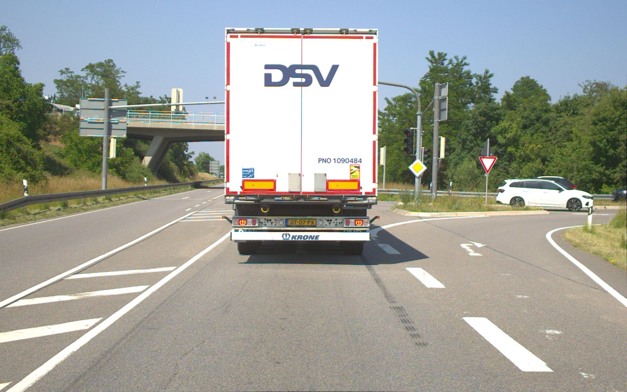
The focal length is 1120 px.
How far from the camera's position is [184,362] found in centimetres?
909

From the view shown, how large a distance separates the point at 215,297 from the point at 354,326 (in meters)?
2.84

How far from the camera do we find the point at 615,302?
14.1m

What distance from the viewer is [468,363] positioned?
9.36m

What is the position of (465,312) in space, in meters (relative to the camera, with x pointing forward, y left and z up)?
(12.67, -1.74, -1.35)

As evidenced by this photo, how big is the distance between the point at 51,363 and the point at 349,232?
1243 centimetres

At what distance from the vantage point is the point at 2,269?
17463mm

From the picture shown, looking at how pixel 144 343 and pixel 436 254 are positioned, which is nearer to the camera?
pixel 144 343

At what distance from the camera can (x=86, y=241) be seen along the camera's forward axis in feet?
82.1

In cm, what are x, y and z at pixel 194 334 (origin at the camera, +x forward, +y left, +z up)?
(1066, 112, -135)

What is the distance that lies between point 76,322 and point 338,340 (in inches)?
110

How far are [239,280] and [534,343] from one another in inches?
256

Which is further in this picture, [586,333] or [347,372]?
[586,333]

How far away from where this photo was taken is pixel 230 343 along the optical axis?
397 inches

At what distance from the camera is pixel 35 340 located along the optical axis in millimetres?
10126

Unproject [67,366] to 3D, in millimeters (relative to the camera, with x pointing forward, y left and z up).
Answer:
(8796, 1917, -1359)

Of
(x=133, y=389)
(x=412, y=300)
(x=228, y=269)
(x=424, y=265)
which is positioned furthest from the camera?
(x=424, y=265)

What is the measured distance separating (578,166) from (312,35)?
60098mm

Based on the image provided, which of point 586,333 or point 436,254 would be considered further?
point 436,254

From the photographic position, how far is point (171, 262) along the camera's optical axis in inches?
753

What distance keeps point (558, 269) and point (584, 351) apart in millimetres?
9084

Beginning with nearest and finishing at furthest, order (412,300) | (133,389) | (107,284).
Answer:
(133,389)
(412,300)
(107,284)

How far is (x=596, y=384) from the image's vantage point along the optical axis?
834 centimetres
